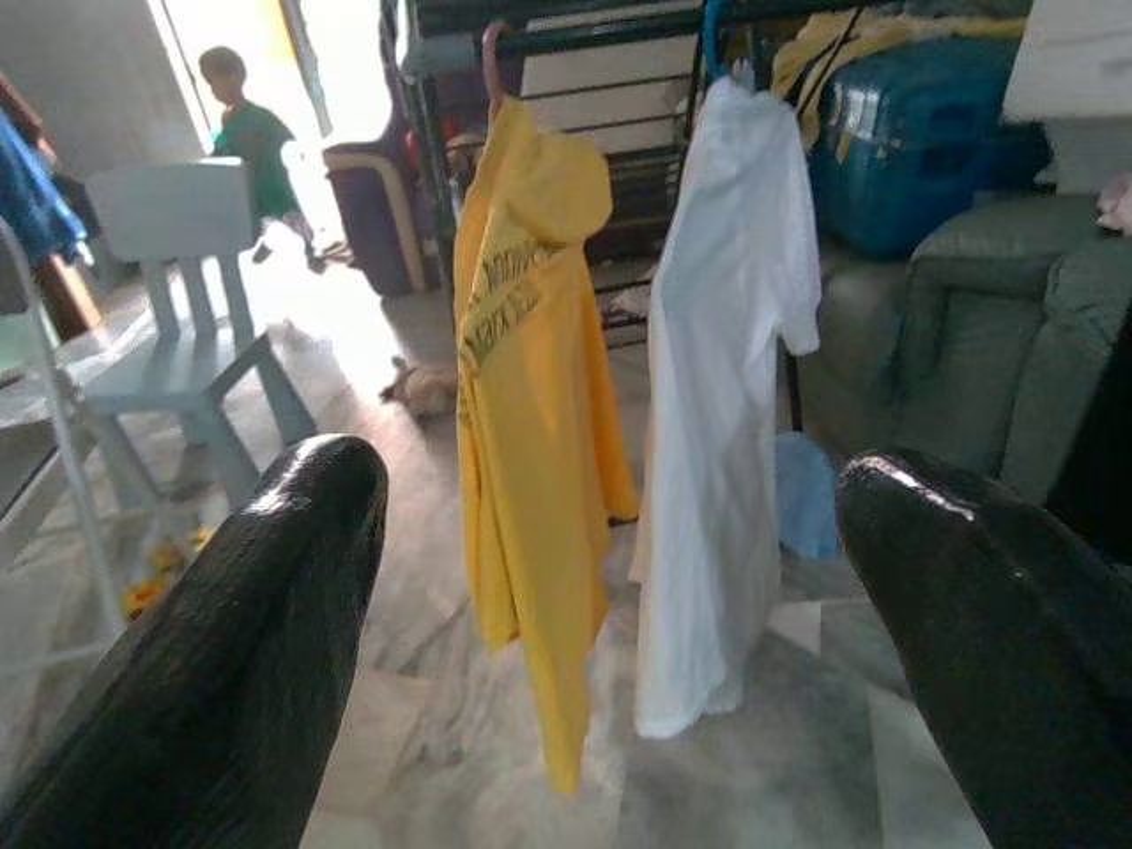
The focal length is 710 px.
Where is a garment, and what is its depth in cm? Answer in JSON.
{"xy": [543, 467], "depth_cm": 58.8}
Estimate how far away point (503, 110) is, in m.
0.53
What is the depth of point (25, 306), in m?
0.92
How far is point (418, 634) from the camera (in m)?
1.06
